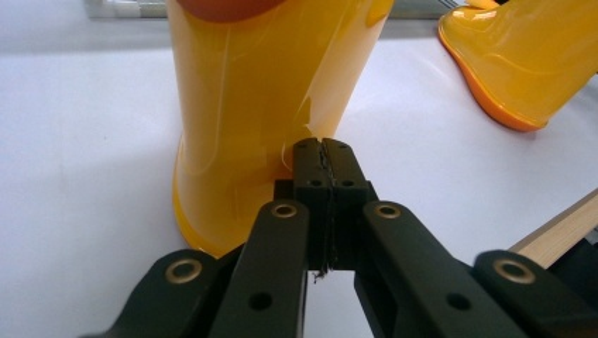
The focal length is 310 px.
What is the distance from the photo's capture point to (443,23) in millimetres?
374

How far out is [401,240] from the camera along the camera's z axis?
0.217 ft

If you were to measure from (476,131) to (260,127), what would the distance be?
0.230 m

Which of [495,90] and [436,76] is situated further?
[436,76]

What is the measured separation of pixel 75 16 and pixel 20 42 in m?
0.046

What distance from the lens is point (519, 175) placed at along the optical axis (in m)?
0.247

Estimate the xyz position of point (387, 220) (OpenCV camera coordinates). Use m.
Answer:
(0.021, 0.012, 0.073)

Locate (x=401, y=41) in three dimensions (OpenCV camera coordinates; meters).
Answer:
(0.116, -0.145, 0.346)

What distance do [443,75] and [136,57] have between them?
0.290 m

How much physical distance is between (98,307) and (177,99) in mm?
127

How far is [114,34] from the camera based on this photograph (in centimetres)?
22.0

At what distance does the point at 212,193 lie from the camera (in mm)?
121

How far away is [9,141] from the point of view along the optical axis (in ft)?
0.489

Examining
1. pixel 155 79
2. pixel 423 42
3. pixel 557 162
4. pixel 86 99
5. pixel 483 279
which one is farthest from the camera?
pixel 423 42

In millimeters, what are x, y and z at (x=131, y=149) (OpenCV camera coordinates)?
(-90, -10, 165)

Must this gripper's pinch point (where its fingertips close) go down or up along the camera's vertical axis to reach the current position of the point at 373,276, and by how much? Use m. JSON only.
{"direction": "down", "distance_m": 0.032}

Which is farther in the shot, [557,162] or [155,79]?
[557,162]

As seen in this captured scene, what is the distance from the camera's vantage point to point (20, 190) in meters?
0.136

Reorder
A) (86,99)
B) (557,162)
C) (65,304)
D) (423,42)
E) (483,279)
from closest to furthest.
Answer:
(483,279) < (65,304) < (86,99) < (557,162) < (423,42)

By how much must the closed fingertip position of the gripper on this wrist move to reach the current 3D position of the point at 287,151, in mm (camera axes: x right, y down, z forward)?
(-9, -2, 8)

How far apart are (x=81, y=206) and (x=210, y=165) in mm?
74

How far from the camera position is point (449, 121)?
10.54 inches

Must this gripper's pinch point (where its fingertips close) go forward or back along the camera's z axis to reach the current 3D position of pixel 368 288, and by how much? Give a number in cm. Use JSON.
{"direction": "back", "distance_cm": 2.9}

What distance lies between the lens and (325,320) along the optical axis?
0.452 feet

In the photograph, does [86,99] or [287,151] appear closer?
[287,151]

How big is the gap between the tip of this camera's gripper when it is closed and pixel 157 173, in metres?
0.095
